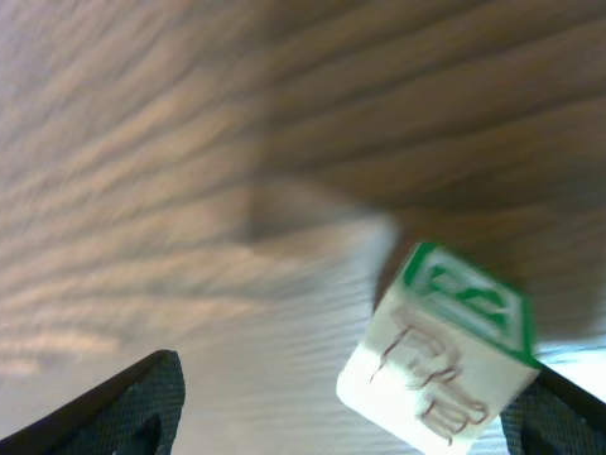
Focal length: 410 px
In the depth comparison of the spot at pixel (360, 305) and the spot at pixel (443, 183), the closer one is the spot at pixel (443, 183).
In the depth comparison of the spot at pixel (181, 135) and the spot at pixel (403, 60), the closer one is the spot at pixel (403, 60).
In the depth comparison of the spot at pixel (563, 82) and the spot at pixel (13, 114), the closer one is the spot at pixel (563, 82).
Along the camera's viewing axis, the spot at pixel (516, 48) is 3.1 inches out.
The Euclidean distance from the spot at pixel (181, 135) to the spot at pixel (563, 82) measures 3.9 inches.
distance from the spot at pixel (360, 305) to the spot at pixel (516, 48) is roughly 2.9 inches
